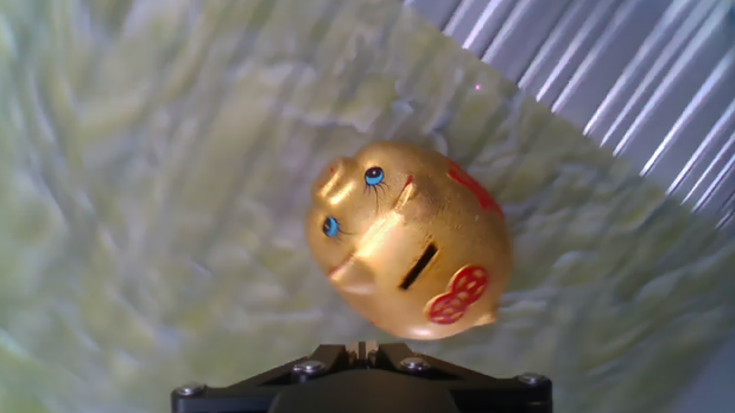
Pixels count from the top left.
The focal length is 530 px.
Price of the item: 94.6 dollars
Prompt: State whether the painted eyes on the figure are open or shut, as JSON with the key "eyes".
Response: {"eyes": "open"}

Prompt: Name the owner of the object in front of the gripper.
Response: Can't tell from the photo.

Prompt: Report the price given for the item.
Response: 94.6 dollars

Prompt: What distance is the pig at [407, 237] from the camera at?
Response: Roughly 332 mm from the viewpoint.

Prompt: How far away from the viewer does the spot at pixel [1, 395] sit?
Response: Roughly 440 mm.

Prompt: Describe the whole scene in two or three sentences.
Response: A shiny gold pig-shaped coin bank with red decorations rests on a mottled greenish-grey surface. A ridged silvery surface fills the upper right corner, and a black gripper reaches in from the bottom edge.

Prompt: Depth to the spot at pixel [270, 129], please.
Response: I'd say 402 mm.

